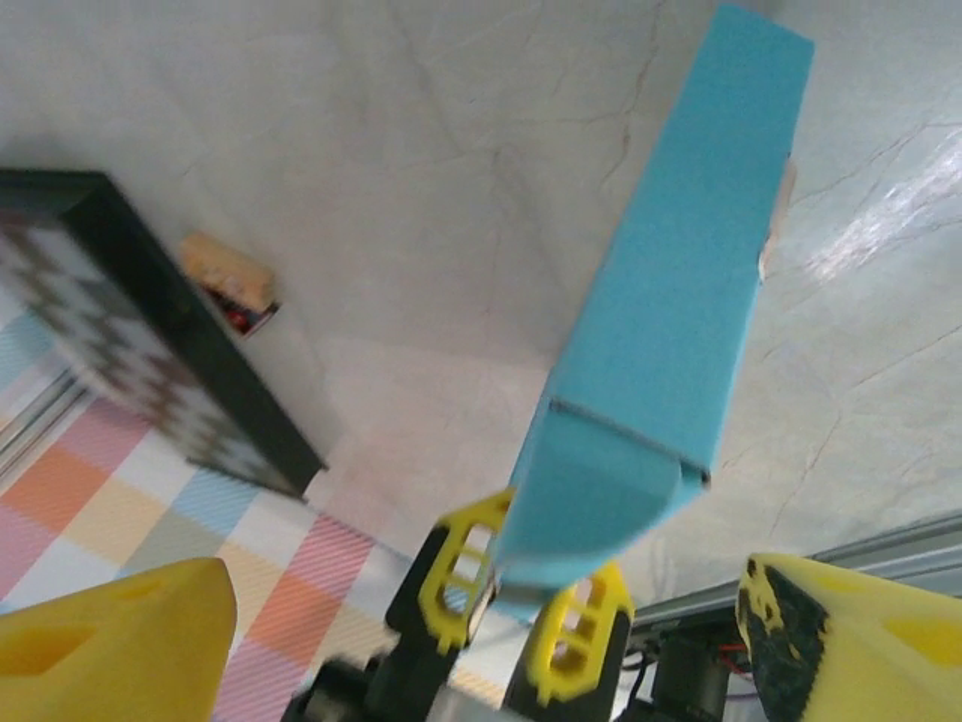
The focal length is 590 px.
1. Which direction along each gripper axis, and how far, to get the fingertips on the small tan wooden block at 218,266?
0.166 meters to the left, 0.038 meters down, 0.295 meters forward
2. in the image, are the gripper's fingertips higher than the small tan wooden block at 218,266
no
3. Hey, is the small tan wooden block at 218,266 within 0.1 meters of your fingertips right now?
no
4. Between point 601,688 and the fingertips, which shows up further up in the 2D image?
the fingertips
